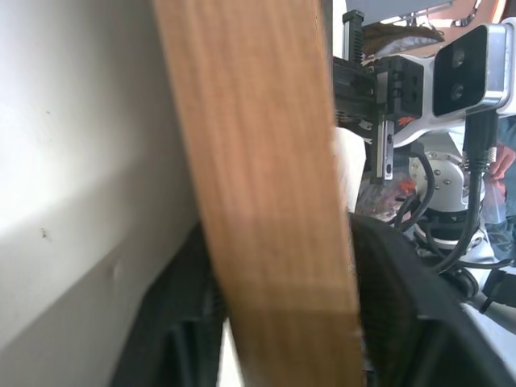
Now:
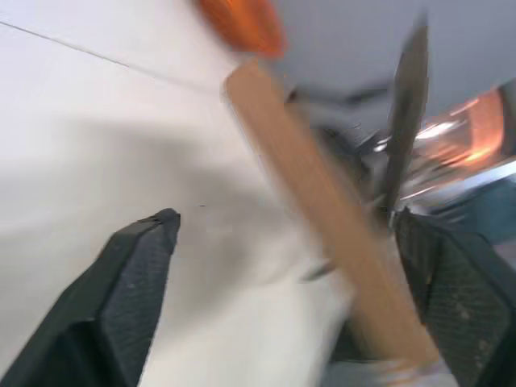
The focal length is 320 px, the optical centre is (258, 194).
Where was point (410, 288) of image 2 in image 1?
on the gripper
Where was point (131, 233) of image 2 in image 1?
on the gripper
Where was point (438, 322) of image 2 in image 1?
on the gripper
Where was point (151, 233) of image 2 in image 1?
on the gripper
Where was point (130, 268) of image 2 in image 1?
on the gripper
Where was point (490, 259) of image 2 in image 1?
on the gripper
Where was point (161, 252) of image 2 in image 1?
on the gripper
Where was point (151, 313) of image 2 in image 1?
on the gripper
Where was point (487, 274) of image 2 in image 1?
on the gripper
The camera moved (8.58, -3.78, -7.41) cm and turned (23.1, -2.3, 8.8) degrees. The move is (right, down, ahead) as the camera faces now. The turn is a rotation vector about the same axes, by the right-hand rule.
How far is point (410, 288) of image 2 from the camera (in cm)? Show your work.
In image 1: it moves with the camera, so can't triangulate
Depth ≈ 9.0 cm
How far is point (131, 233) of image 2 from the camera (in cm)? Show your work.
In image 1: it moves with the camera, so can't triangulate
Depth ≈ 7.6 cm
